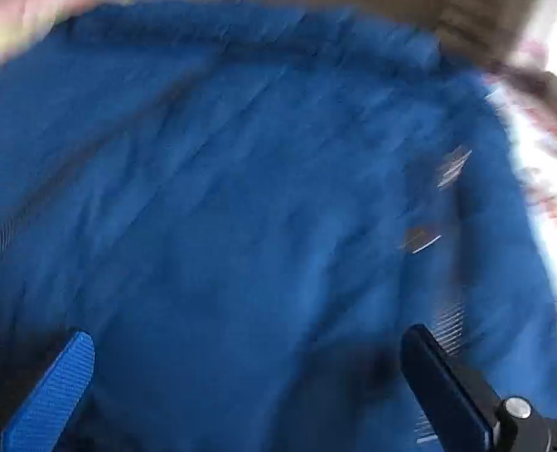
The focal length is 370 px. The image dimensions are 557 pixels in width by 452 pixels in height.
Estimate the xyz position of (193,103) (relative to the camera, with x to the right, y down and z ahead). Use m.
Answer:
(-0.056, -0.083, 0.238)

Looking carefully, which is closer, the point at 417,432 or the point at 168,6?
the point at 417,432

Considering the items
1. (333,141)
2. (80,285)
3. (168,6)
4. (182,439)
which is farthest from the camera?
(168,6)

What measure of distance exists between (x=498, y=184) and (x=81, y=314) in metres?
0.248

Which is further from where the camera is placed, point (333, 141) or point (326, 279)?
point (333, 141)

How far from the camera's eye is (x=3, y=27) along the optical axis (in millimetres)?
388

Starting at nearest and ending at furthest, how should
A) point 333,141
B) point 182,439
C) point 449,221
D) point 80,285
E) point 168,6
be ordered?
1. point 182,439
2. point 80,285
3. point 449,221
4. point 333,141
5. point 168,6

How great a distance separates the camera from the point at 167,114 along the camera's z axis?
22.4cm

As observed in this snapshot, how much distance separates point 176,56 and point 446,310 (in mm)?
300

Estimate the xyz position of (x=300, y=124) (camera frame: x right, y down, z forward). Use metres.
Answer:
(0.014, -0.064, 0.232)

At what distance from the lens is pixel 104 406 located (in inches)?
3.86

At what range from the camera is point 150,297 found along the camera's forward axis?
0.128m

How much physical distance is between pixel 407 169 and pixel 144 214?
6.00 inches

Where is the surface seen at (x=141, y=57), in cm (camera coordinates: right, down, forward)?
(-12.4, -15.7, 30.5)

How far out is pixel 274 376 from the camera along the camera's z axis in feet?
0.371

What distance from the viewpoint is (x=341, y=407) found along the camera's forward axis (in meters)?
0.109

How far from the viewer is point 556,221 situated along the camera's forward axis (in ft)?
0.803

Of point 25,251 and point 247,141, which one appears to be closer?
point 25,251

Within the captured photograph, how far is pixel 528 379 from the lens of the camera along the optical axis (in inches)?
4.57

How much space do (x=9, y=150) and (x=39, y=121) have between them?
36 mm

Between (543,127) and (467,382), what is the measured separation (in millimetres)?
511

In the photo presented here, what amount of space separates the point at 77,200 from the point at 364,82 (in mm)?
249

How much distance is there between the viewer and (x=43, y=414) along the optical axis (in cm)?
6.8
